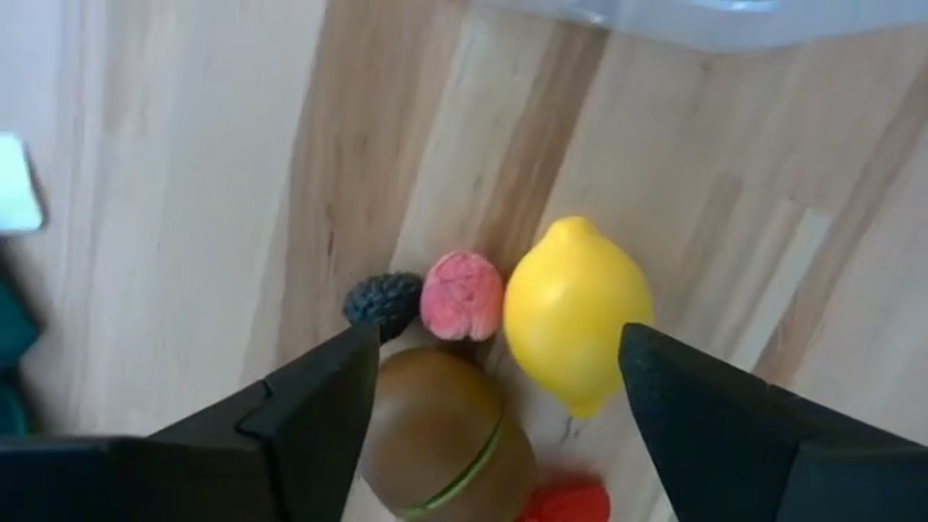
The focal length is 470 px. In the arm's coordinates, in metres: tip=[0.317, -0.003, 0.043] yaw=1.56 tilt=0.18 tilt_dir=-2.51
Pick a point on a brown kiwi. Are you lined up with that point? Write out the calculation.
Brown kiwi: at (441, 434)
Where the gripper would land: (513, 306)
Offset right in the image: about -0.021 m
Offset up in the image: about -0.035 m
Image right, in the arm's axes = (cos(yaw), sin(yaw)) = (cos(1.56), sin(1.56)) = (0.011, 1.000)
Image up, in the arm's axes = (-sin(yaw), cos(yaw)) = (-1.000, 0.011)
Move = offset right * image right + offset up * image up = -0.021 * (0.011, 1.000) + (-0.035) * (-1.000, 0.011) = (0.035, -0.021) m
Target = tip + move = (0.317, -0.003) + (0.035, -0.021) = (0.352, -0.024) m
Length of the move = sqrt(0.035^2 + (-0.021)^2) = 0.041 m
Lined up (within 0.02 m)? 0.041 >= 0.02, so no
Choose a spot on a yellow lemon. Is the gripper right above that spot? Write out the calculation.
Yellow lemon: at (574, 313)
Where the gripper would land: (513, 306)
Offset right in the image: about 0.017 m
Offset up in the image: about 0.001 m
Image right, in the arm's axes = (cos(yaw), sin(yaw)) = (cos(1.56), sin(1.56)) = (0.011, 1.000)
Image up, in the arm's axes = (-sin(yaw), cos(yaw)) = (-1.000, 0.011)
Move = offset right * image right + offset up * image up = 0.017 * (0.011, 1.000) + 0.001 * (-1.000, 0.011) = (-0.001, 0.017) m
Target = tip + move = (0.317, -0.003) + (-0.001, 0.017) = (0.316, 0.014) m
Length of the move = sqrt((-0.001)^2 + 0.017^2) = 0.017 m
Lined up (within 0.02 m)? 0.017 < 0.02, so yes
